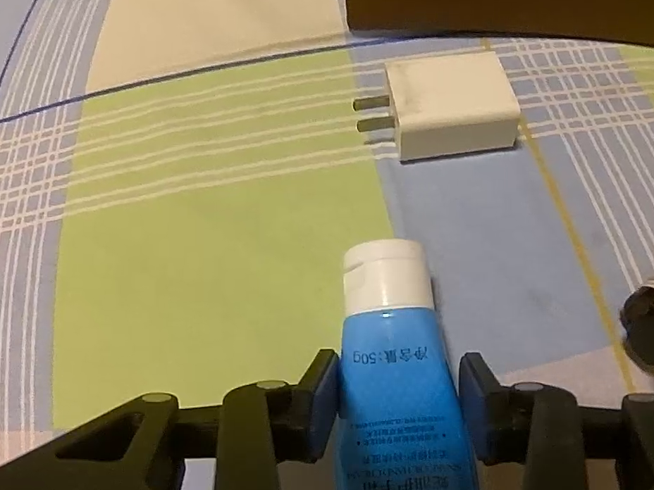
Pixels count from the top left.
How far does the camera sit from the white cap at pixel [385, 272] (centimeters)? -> 15.5 centimeters
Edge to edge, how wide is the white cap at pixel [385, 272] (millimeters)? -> 26 millimeters
